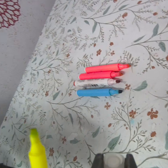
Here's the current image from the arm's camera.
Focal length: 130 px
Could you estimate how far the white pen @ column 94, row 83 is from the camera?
29.2 centimetres.

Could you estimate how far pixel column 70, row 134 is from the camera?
31.4 centimetres.

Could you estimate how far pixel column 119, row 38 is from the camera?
30.3 centimetres.

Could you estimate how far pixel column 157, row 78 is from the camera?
20.6 centimetres.

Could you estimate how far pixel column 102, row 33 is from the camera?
35.2 centimetres.

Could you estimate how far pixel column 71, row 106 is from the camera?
34.2 centimetres.

